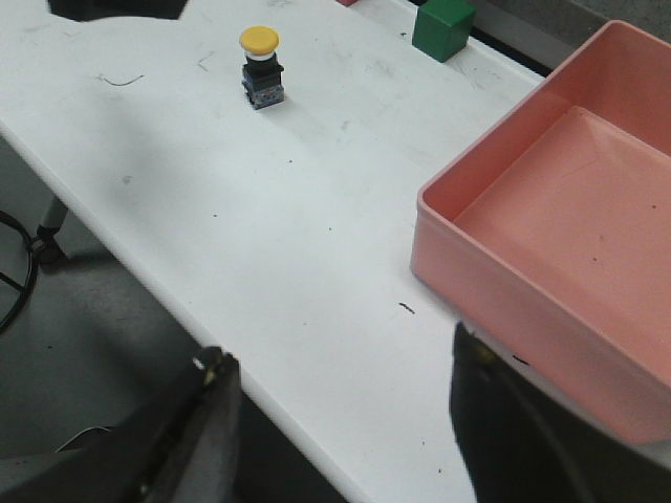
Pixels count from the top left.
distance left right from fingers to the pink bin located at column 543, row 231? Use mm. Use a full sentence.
The TCP must translate sideways to align with the pink bin located at column 543, row 231, by 190 mm to the right.

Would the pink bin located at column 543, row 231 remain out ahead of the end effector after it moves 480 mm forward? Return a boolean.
False

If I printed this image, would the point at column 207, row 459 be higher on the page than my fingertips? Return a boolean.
False.

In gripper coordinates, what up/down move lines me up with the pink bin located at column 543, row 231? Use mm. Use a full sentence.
The TCP, moving up or down in the end effector's frame to center on the pink bin located at column 543, row 231, needs to go 90 mm down.

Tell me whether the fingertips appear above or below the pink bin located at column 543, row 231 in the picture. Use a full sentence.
The fingertips appear below the pink bin located at column 543, row 231 in the picture.

